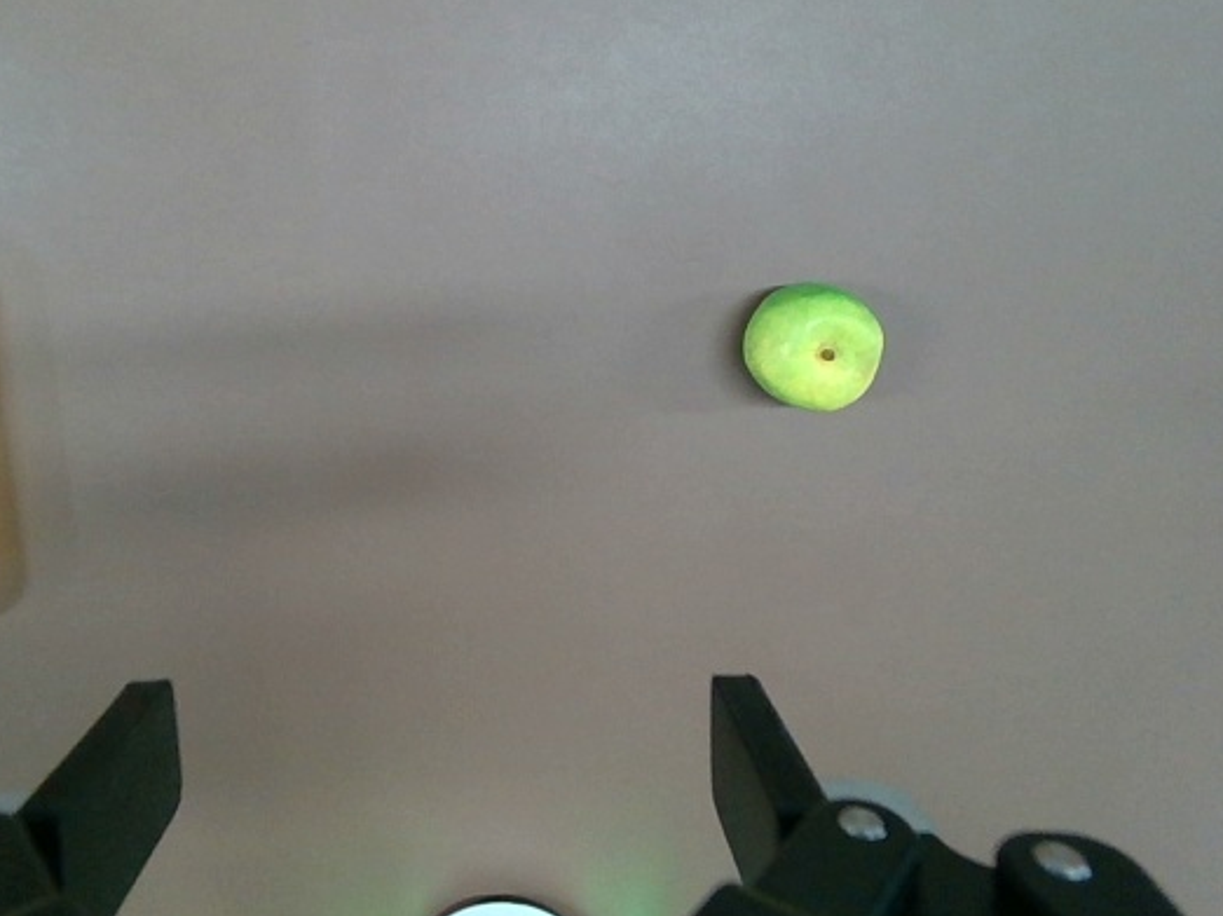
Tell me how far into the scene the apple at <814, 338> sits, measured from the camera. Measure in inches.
roughly 21.5 inches

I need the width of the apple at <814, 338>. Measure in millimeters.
roughly 80 millimeters

